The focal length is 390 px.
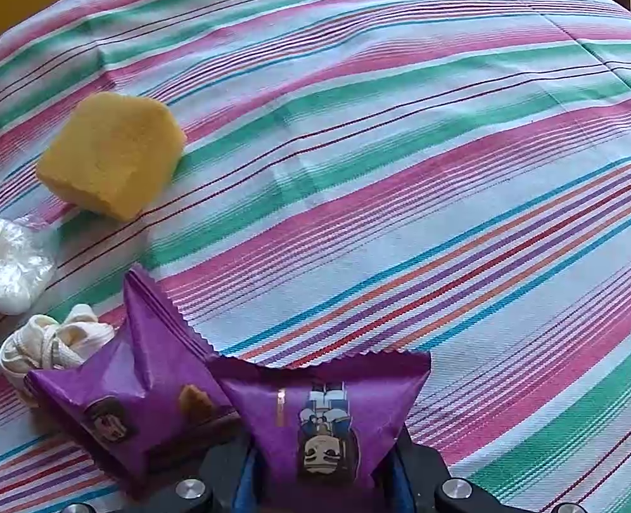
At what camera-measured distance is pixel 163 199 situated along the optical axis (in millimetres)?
172

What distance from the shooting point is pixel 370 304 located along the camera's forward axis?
0.454 feet

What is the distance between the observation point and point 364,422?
8.6 centimetres

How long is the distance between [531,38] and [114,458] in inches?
13.41

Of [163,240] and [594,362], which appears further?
[163,240]

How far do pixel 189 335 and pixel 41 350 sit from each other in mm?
66

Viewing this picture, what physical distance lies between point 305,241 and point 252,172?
0.045 meters

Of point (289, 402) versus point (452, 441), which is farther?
point (452, 441)

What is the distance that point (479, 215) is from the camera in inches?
5.98

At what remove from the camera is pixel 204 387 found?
0.107 meters

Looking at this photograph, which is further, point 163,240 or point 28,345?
point 163,240

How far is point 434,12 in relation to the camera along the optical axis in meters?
0.236

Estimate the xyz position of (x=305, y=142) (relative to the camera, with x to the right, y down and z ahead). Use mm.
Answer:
(-5, -54, 178)

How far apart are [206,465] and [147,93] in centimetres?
21.9

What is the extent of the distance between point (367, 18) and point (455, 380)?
23.5 centimetres

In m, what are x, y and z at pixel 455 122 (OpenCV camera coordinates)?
(0.069, -0.069, 0.178)

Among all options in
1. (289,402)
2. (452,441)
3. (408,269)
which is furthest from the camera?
(408,269)

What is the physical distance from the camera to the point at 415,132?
17.6 cm

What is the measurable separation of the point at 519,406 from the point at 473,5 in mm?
290

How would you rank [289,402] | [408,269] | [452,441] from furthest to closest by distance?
[408,269] > [452,441] > [289,402]

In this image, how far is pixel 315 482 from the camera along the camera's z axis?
0.082m

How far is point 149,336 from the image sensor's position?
10.5cm

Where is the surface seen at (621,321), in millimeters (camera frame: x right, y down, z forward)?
(126, 21, 122)
